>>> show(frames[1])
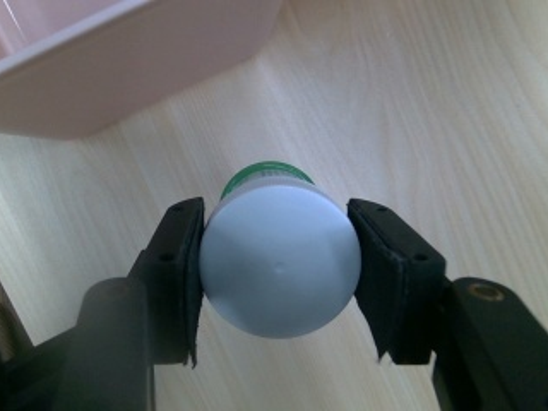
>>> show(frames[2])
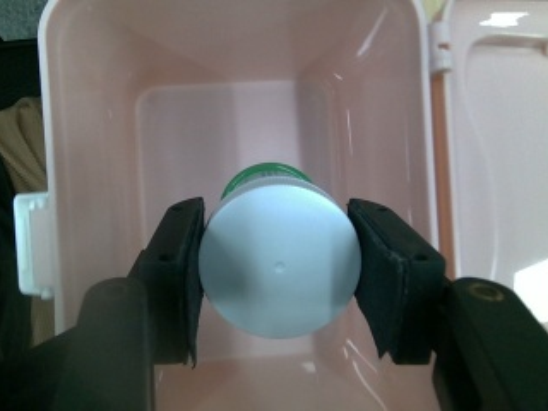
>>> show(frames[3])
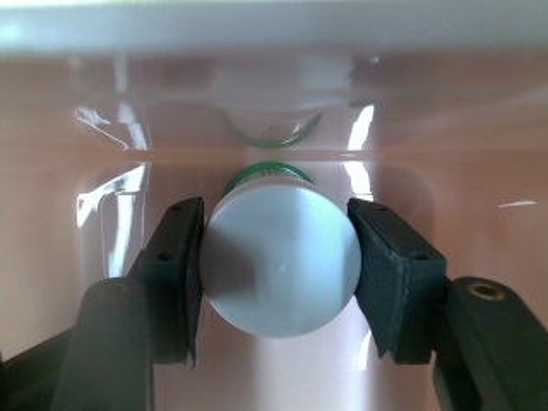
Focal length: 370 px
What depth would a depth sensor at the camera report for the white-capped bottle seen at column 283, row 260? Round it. 9 cm
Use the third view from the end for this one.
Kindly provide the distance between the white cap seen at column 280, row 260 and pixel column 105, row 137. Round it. 17 cm
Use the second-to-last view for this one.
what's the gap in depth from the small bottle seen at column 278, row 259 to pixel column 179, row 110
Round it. 18 cm
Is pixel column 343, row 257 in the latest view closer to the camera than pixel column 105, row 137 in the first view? yes
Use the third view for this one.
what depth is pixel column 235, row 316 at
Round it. 9 cm
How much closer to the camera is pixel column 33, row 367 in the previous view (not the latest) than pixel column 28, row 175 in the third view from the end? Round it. 15 cm
